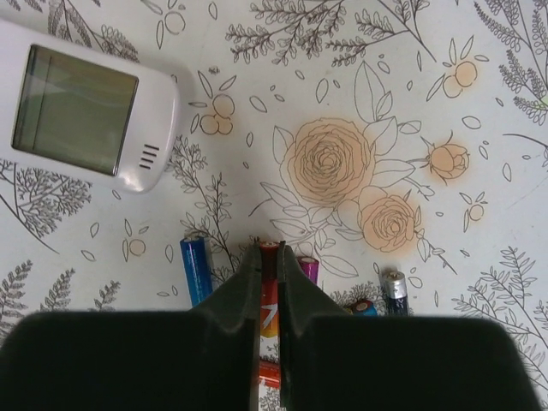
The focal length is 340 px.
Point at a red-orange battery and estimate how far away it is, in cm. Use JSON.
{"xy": [269, 370], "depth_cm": 15.9}
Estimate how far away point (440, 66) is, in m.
0.145
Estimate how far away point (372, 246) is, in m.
0.158
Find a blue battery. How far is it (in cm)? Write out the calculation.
Location: (193, 246)
Opposite edges: (185, 272), (209, 268)
Apparent size = sqrt((209 - 185)^2 + (272 - 268)^2) = 24 px
Real size ≈ 1.0 cm
Depth = focal length * real size / apparent size = 340 * 1.0 / 24 = 14.2 cm
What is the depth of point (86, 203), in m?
0.142
